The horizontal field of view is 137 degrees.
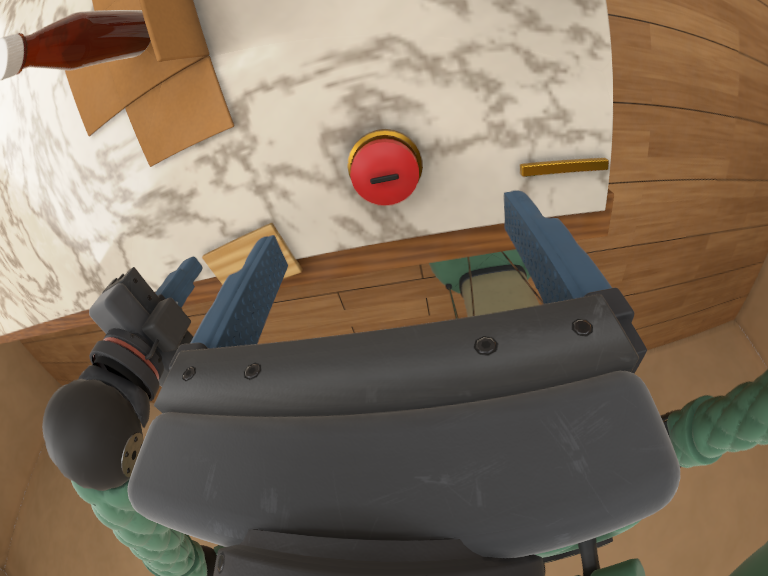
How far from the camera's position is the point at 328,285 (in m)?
1.628

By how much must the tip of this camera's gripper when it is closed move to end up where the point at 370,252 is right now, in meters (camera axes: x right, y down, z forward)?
(-0.020, -0.019, 0.270)

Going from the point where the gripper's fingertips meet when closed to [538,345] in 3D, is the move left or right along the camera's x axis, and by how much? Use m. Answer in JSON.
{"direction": "right", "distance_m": 0.027}

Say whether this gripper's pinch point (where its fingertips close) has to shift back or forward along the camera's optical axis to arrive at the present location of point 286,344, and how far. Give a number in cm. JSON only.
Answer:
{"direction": "back", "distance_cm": 7.9}

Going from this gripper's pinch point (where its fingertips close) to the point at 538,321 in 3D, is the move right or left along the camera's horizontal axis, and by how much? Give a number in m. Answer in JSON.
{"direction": "right", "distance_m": 0.029}

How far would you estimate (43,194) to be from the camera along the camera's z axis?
0.323 m

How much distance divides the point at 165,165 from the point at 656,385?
290.2cm

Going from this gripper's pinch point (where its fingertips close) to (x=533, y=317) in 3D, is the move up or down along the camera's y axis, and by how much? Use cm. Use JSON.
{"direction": "down", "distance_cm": 3.4}

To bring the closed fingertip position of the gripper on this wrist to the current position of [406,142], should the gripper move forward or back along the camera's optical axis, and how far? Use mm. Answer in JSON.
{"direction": "forward", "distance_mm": 152}

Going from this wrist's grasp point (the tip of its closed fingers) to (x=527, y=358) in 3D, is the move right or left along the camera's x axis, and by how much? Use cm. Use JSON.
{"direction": "right", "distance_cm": 2.4}

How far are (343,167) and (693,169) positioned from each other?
75.10 inches

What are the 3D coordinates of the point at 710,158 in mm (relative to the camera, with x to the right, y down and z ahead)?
(1778, -705, 997)

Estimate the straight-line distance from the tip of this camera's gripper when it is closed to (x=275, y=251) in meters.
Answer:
0.056

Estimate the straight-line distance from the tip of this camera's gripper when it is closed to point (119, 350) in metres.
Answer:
0.224

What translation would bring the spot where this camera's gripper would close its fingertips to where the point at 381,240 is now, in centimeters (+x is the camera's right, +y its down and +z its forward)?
(-0.5, -3.1, 24.6)

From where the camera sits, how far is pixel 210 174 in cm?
33.6

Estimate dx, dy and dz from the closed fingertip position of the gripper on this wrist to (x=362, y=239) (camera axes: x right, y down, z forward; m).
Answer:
(-0.029, -0.032, 0.246)

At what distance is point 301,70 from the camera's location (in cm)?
26.5

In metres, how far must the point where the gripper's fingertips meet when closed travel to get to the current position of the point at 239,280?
0.071

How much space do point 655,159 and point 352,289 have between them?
169.9 centimetres
